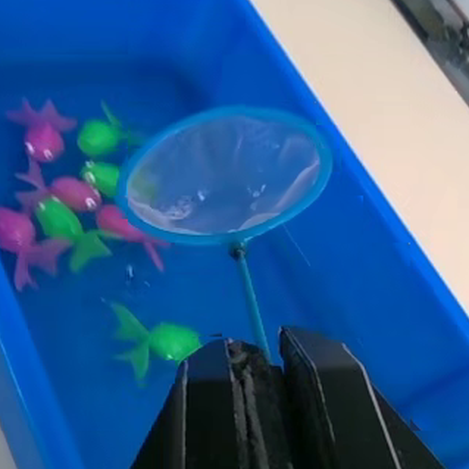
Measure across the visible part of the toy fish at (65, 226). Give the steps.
Real span ≈ 3.3 cm
Edge pixels: (45, 199), (91, 260)
Span in the image = sqrt((91 - 45)^2 + (260 - 199)^2) = 76 px
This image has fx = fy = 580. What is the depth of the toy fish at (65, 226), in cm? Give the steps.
Distance from the camera = focal length * real span / span in the image = 580 * 3.3 / 76 = 25.2 cm
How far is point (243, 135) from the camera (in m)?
0.214
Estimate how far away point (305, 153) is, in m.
0.204
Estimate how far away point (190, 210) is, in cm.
20.3
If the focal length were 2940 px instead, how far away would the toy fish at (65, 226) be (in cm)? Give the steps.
Distance from the camera = focal length * real span / span in the image = 2940 * 3.3 / 76 = 127.7 cm
